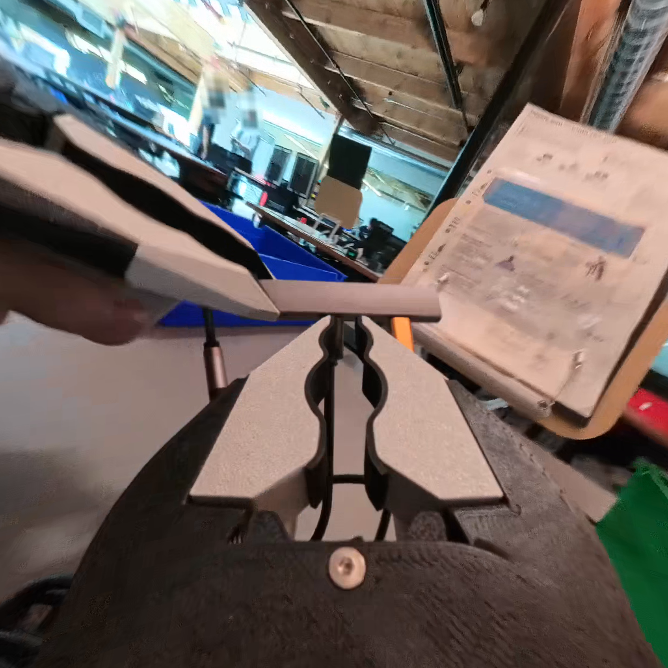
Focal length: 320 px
Report the point-to-point distance between point [464, 199] and point [475, 366]. Answer in centimeters.
Approx. 26.8 cm.
I want to know how far point [559, 449] is from the camera. Answer in centimeters.
Approx. 176.0 cm.
Which is nearer to us in this shot, point [123, 513] or point [439, 276]?
Point [123, 513].
